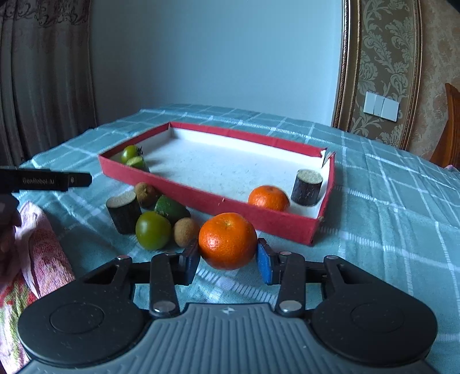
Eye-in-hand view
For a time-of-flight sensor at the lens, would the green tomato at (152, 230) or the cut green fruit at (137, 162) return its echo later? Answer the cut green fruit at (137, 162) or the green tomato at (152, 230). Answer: the cut green fruit
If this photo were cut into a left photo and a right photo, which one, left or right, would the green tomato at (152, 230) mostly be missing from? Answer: right
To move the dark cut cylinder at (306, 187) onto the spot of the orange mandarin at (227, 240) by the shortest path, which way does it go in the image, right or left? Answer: left
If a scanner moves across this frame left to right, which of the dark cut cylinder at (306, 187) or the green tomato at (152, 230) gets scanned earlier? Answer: the green tomato
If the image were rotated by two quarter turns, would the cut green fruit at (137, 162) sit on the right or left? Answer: right
